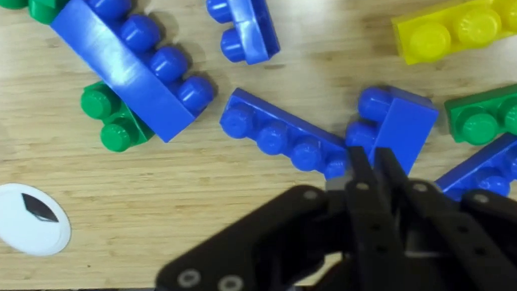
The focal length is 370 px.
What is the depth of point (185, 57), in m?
0.317
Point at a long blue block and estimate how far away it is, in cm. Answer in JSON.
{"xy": [284, 134], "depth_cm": 29.9}
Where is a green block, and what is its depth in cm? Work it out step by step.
Pixel: (487, 113)
Endpoints: (488, 91), (498, 134)
Span in pixels = sqrt((498 - 488)**2 + (134 - 91)**2) = 44 px
Actual span ~ 3.6 cm
Depth = focal length * actual span / span in pixels = 370 * 3.6 / 44 = 30.3 cm
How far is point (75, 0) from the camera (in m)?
0.276
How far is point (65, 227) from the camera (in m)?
0.394
